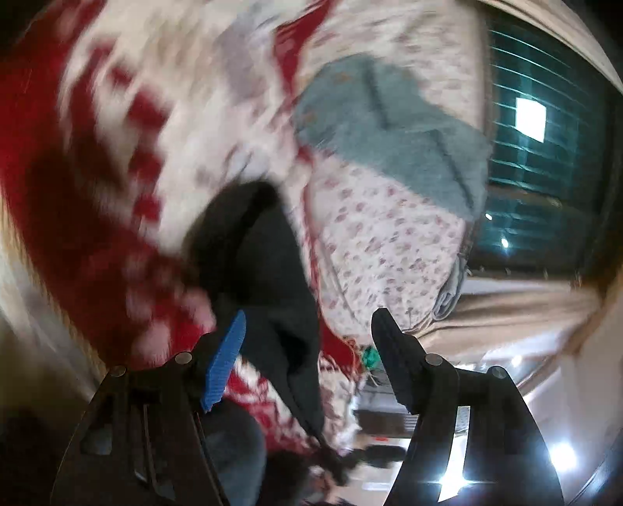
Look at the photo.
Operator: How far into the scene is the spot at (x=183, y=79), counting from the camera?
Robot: About 116 mm.
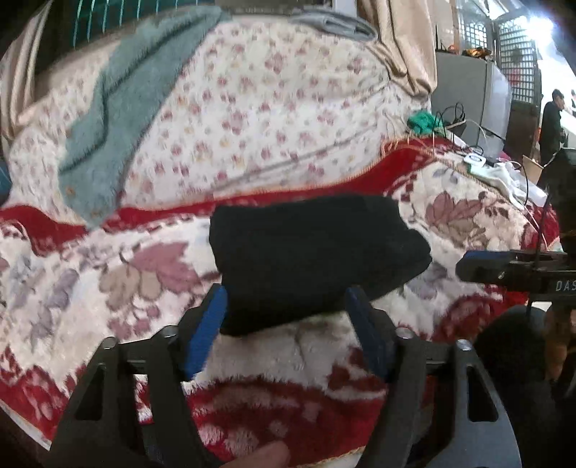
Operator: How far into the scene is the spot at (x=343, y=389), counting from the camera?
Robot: About 144 mm.
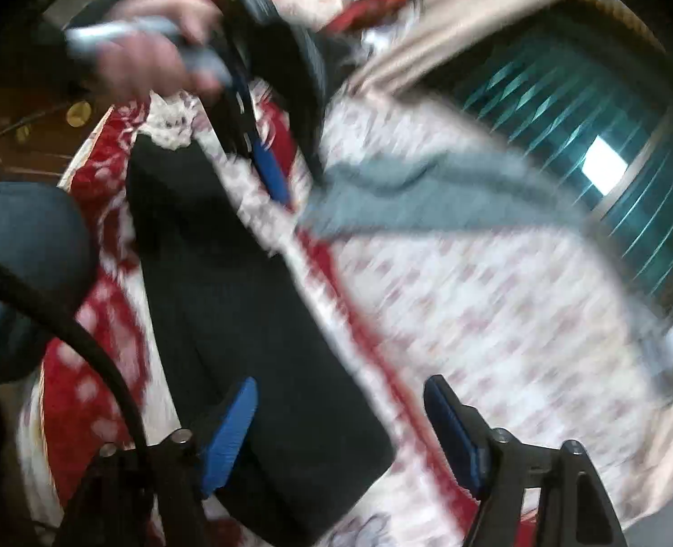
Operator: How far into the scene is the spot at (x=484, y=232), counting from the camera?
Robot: About 553 mm.
